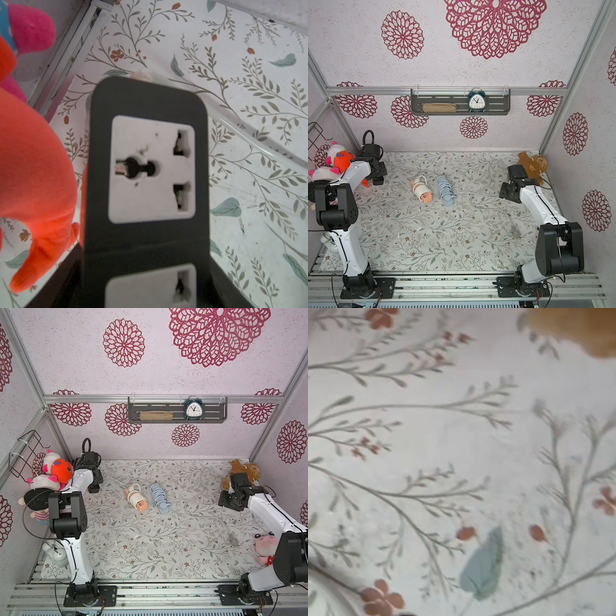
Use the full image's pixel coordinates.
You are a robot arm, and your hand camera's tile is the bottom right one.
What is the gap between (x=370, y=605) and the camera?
0.699ft

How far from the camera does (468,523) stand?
0.722 ft

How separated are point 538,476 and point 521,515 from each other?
0.061 ft

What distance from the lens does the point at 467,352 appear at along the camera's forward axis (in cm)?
21.0

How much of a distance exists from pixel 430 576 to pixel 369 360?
0.328ft

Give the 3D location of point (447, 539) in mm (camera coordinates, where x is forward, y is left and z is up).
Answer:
(218, 9, -34)

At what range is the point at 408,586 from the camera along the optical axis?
0.217m

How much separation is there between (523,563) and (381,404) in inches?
3.71

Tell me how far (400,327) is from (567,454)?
0.093m

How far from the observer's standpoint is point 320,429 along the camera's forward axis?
19.5 centimetres

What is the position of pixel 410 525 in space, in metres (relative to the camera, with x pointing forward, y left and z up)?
(0.213, 0.025, -0.028)

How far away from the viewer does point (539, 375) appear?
220 mm

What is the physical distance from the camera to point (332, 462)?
0.652ft

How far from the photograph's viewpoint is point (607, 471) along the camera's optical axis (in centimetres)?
23.3

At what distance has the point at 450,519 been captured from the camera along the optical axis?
21.7cm

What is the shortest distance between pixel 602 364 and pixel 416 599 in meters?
0.132

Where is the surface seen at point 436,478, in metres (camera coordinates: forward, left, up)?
(0.213, 0.013, -0.007)
